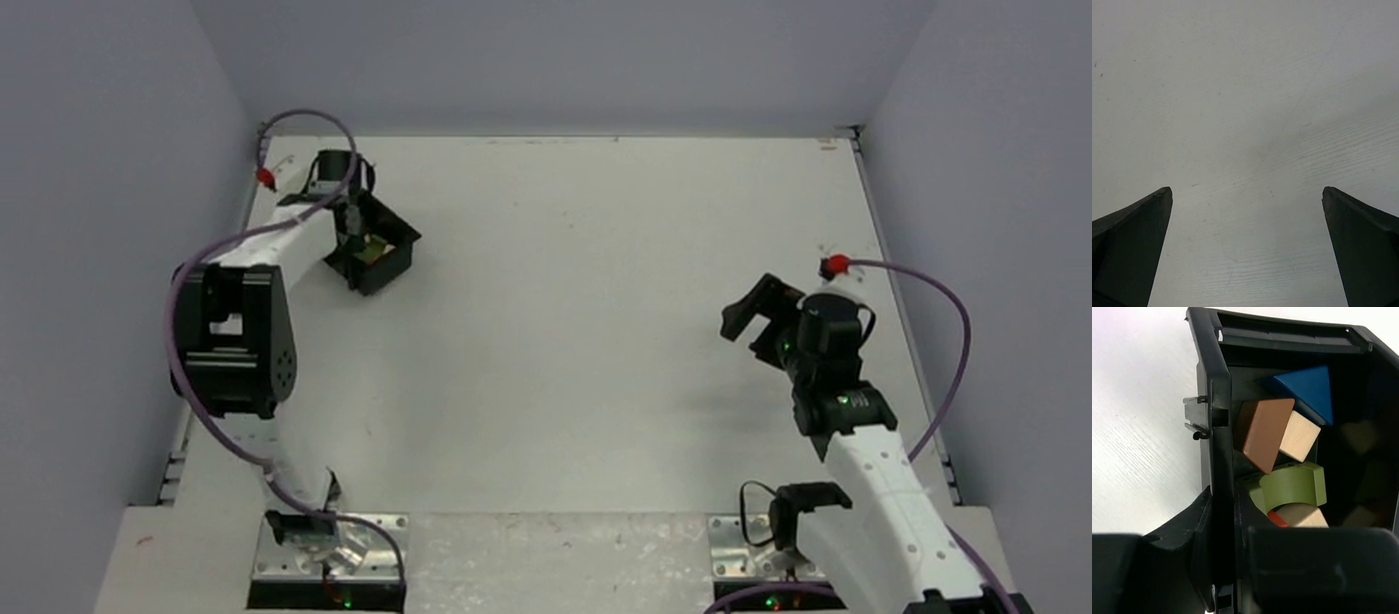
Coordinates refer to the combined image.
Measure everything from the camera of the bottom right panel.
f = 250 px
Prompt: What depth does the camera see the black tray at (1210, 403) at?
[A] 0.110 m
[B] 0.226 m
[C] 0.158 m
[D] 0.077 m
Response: A

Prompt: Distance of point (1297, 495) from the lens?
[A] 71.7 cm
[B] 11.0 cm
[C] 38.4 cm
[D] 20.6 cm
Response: D

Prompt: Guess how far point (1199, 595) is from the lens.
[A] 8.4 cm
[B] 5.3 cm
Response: A

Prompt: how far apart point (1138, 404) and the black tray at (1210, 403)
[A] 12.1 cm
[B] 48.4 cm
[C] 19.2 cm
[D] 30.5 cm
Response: A

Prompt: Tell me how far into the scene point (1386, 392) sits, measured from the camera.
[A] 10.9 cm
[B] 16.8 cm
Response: B

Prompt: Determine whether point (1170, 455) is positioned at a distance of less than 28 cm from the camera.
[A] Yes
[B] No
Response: A

